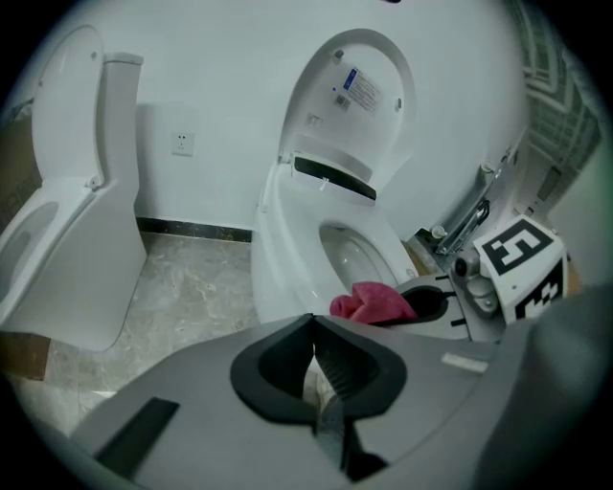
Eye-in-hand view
the surface at (199, 282) → the surface at (320, 182) length - 0.60 metres
the surface at (423, 241) ↔ the surface at (311, 131) distance - 1.41 metres
the surface at (320, 182) depth from viewpoint - 0.36 metres
